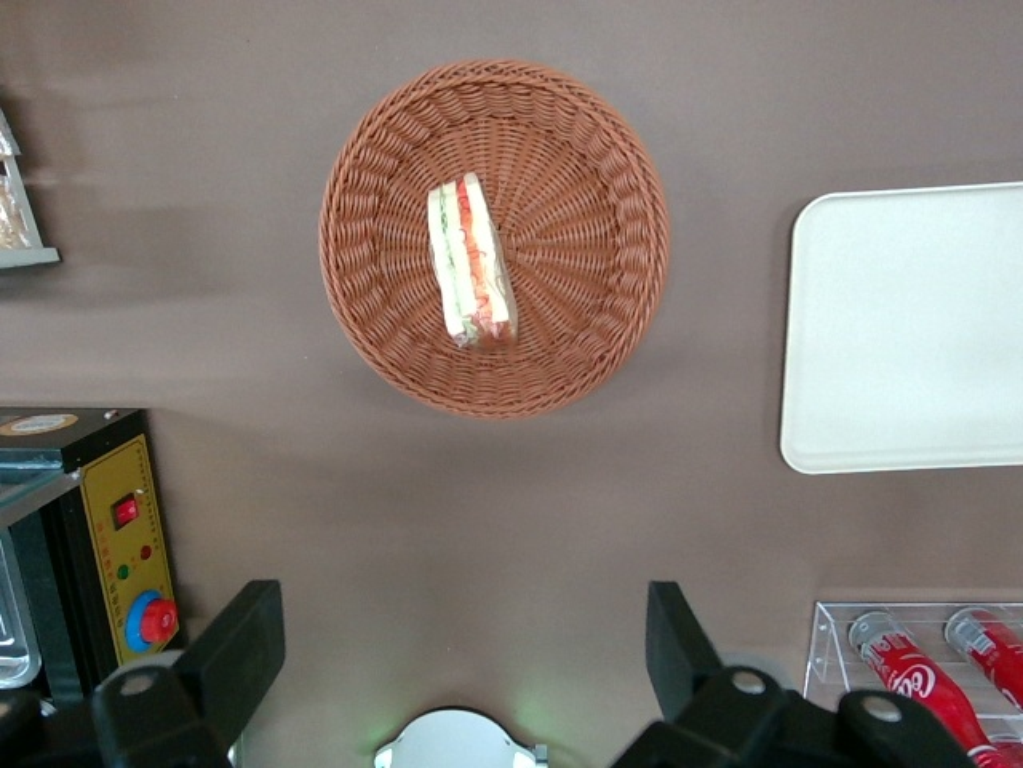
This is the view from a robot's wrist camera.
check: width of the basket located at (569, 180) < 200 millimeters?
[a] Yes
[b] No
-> [b]
